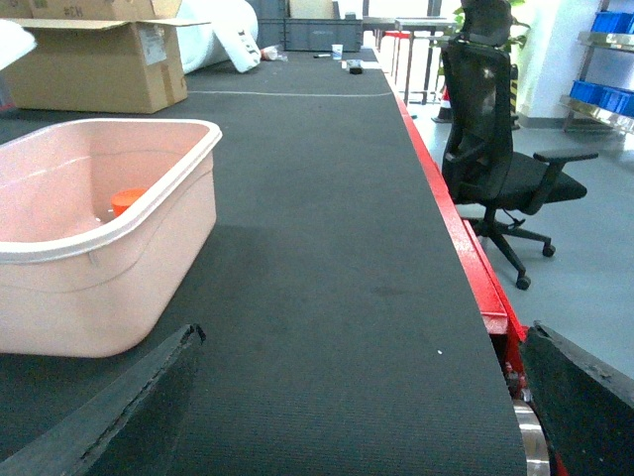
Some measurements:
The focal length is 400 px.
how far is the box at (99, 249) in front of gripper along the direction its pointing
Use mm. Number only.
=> 169
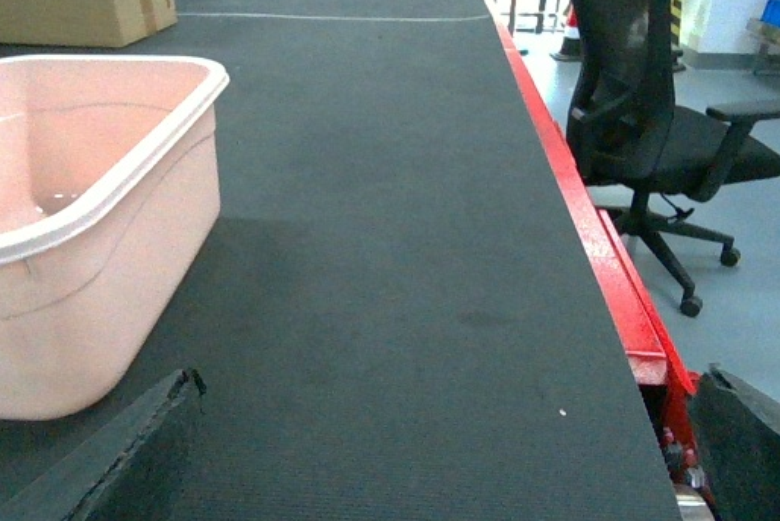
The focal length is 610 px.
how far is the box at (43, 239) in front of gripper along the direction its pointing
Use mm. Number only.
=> 164
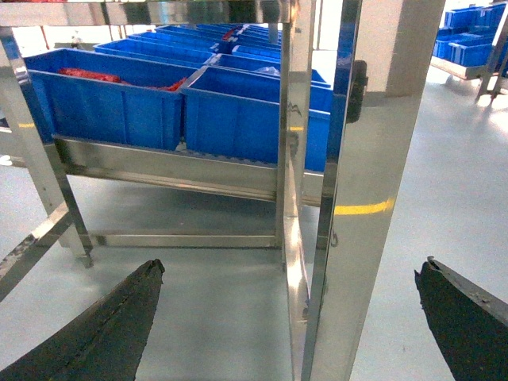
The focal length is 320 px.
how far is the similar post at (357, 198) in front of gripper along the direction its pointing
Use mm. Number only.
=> 98
